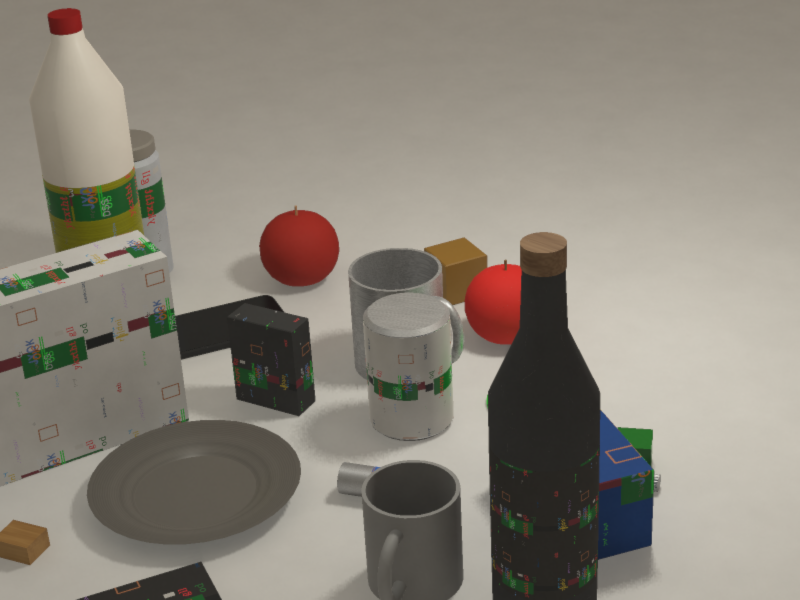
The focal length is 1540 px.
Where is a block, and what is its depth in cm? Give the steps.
Pixel: (23, 542)
Opposite edges: (19, 562), (28, 523)
Size in pixels = sqrt((28 - 19)^2 + (562 - 523)^2) = 40 px
Actual size: about 3.2 cm
Depth = focal length * actual size / size in pixels = 1540 * 3.2 / 40 = 123.2 cm
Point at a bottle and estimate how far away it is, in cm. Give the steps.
Pixel: (83, 140)
Opposite edges: (35, 134), (127, 118)
Size in pixels = sqrt((127 - 35)^2 + (134 - 118)^2) = 93 px
Actual size: about 8.7 cm
Depth = focal length * actual size / size in pixels = 1540 * 8.7 / 93 = 144.1 cm
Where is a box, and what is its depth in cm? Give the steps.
Pixel: (271, 359)
Opposite edges: (266, 308), (275, 409)
Size in pixels = sqrt((275 - 266)^2 + (409 - 308)^2) = 101 px
Actual size: about 9.2 cm
Depth = focal length * actual size / size in pixels = 1540 * 9.2 / 101 = 140.3 cm
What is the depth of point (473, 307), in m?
1.44
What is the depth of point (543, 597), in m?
1.07
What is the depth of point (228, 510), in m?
1.25
